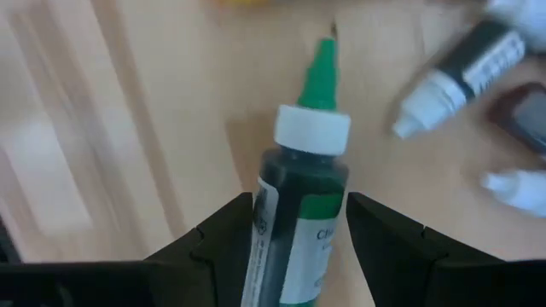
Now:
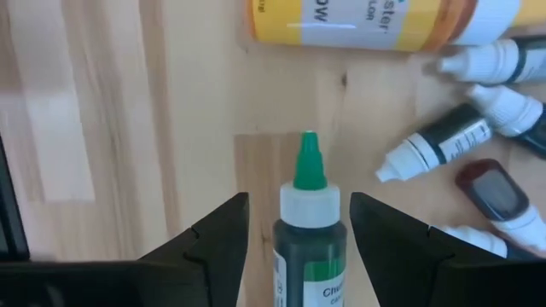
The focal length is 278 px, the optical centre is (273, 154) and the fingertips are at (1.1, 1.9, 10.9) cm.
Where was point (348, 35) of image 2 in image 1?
out of view
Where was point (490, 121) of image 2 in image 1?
[521, 32]
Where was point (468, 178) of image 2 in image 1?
[507, 109]
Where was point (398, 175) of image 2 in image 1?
[420, 123]
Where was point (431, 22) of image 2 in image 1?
out of view
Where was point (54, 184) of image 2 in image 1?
[46, 212]
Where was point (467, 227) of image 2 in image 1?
[513, 170]
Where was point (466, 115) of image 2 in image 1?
[490, 32]
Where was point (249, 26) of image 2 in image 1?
out of view
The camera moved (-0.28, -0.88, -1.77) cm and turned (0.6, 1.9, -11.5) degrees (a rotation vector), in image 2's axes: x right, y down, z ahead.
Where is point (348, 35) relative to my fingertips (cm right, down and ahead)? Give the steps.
Match in image 1: out of view, so can't triangulate
Depth by eye ~ 10.4 cm
Right of the camera = (x - centre x) * depth / focal length = (348 - 273) * 10.4 / 278 = 2.8 cm
Down from the camera = (y - centre y) * depth / focal length = (35 - 154) * 10.4 / 278 = -4.5 cm
From the fingertips = (right, down, depth) - fingertips = (2.8, -4.5, 10.4) - (1.1, 1.9, 10.9) = (1.7, -6.4, -0.5) cm
Between the fingers? no
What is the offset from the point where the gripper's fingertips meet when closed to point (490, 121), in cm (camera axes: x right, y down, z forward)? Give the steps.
Match in image 1: (521, 32)
Lens distortion: small
With the camera's turn undone = (521, 32) rotated by (-0.6, -1.9, 11.5) degrees = (522, 88)
Shift in y = 88 - 121 = -33 px
Pixels from centre = 88 - 154 = -66 px
Depth = (focal length * move down - pixels from centre * move ahead) / shift = (278 * (-0.88) - (-66) * (-1.77)) / (-33) = (-244.64 - 116.82) / (-33) = -361.46 / (-33) = 11.0 cm
Right of the camera = (x - centre x) * depth / focal length = (490 - 273) * 11.0 / 278 = 8.6 cm
Down from the camera = (y - centre y) * depth / focal length = (121 - 154) * 11.0 / 278 = -1.3 cm
From the fingertips = (right, down, depth) - fingertips = (8.6, -1.3, 11.0) - (1.1, 1.9, 10.9) = (7.5, -3.2, 0.1) cm
Between the fingers? no
